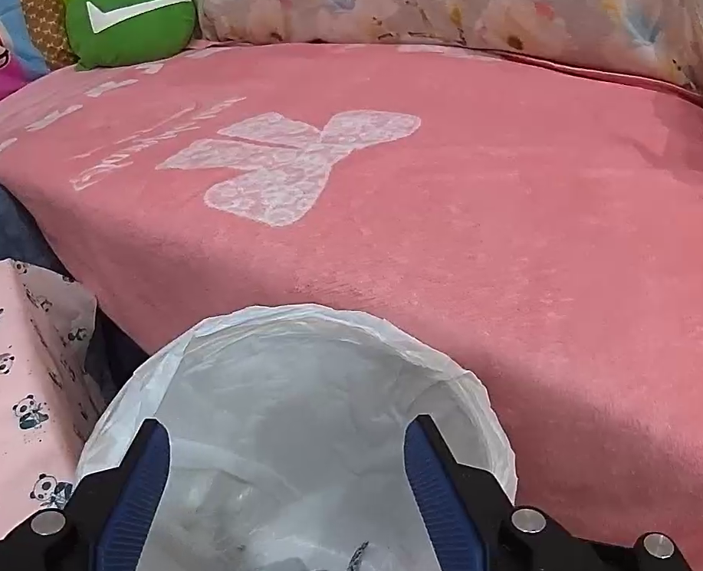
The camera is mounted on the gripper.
deeper of the spot at 83,172 and the spot at 668,524: The spot at 83,172
sensor-to-spot at 261,467 distance: 40.1 centimetres
range to the spot at 653,257: 33.4 centimetres
depth to the spot at 457,341: 29.7 centimetres
